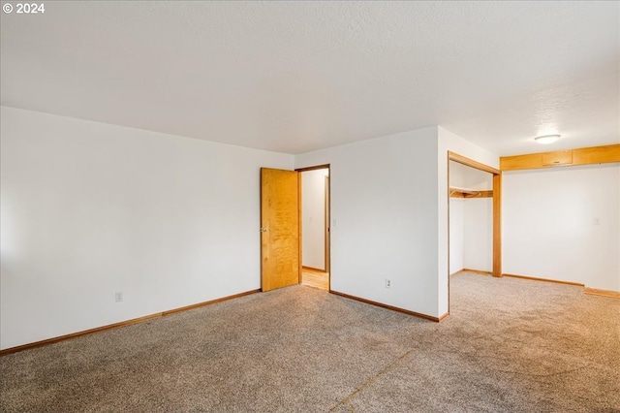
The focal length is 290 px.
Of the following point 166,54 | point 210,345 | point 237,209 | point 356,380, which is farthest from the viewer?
point 237,209

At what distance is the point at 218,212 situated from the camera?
14.1 ft

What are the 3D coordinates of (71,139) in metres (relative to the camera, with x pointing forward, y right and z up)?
(3.10, -2.58, 0.73)

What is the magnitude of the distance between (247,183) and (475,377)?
3.74 m

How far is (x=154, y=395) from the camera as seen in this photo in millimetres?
2104

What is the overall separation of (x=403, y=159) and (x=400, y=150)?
127mm

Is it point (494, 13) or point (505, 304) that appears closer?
point (494, 13)

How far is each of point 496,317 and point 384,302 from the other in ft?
4.43

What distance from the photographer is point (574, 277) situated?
198 inches

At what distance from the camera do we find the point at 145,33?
164 cm

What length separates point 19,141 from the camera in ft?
9.27

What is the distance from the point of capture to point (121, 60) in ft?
6.36

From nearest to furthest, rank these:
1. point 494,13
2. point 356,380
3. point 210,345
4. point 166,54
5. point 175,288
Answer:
point 494,13, point 166,54, point 356,380, point 210,345, point 175,288

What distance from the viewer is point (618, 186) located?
4637 millimetres

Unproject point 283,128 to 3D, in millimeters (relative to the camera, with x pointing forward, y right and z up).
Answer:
(3543, -328, 961)

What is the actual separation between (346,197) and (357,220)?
0.42 meters

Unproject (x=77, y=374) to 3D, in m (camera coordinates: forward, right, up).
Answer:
(2.39, -1.93, -1.40)

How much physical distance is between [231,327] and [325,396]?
5.30ft

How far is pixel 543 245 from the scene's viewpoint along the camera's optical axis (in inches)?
209

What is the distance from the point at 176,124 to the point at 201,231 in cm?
151

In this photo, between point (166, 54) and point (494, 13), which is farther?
point (166, 54)

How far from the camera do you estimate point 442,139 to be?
353 centimetres

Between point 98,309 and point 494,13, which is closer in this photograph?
point 494,13
